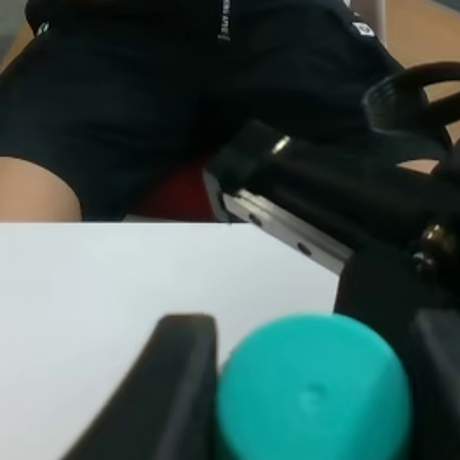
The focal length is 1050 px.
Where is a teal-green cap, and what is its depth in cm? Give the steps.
Location: (314, 405)
Edge pixels: (218, 426), (408, 426)
Size in pixels = 408 - 218 = 190 px
True size: about 1.9 cm
Distance = focal length * true size / size in pixels = 1050 * 1.9 / 190 = 10.5 cm
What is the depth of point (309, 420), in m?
0.10
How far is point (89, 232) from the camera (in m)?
0.69
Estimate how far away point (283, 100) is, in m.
1.15
